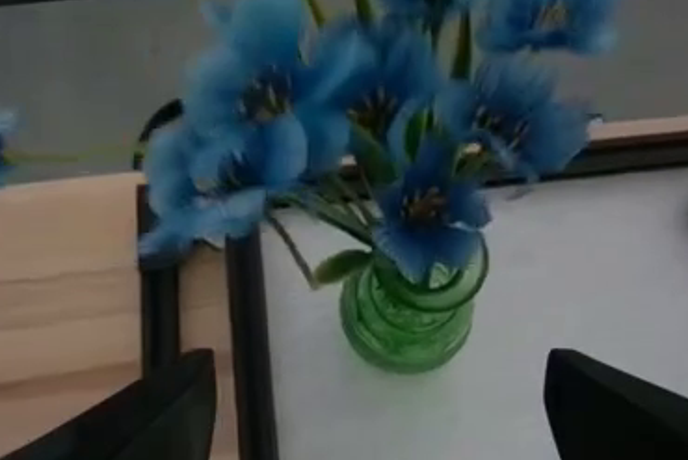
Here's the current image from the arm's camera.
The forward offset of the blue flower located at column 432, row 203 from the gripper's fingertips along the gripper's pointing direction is eleven centimetres.
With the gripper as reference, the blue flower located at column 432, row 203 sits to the right.
